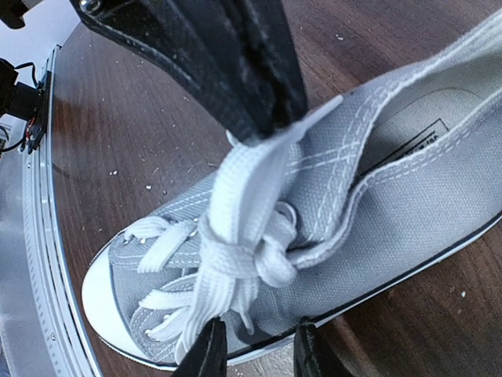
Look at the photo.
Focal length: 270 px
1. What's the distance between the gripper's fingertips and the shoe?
5.5 cm
